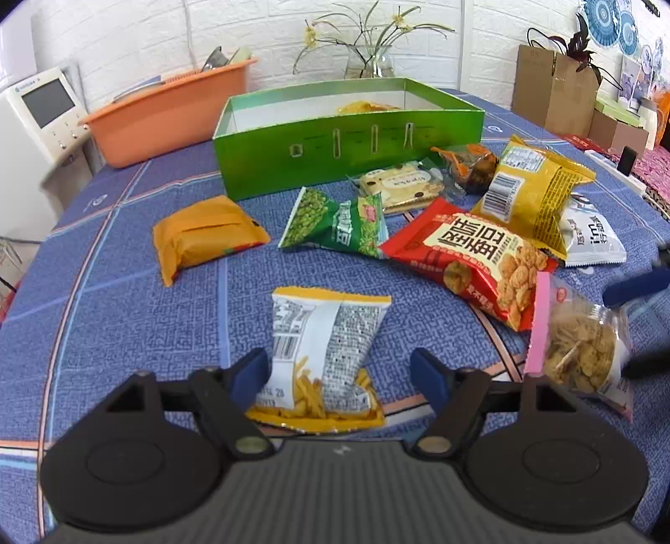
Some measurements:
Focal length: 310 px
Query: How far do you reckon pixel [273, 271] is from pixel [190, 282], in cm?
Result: Straight line: 6.5 cm.
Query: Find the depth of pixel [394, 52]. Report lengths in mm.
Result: It's about 612 mm away.
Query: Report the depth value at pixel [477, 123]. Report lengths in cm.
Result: It's 28.6 cm away.
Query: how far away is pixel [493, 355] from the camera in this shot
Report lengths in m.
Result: Around 0.161 m.
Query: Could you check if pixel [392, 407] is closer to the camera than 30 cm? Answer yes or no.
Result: Yes
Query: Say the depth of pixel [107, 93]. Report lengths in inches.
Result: Close to 18.4 in.
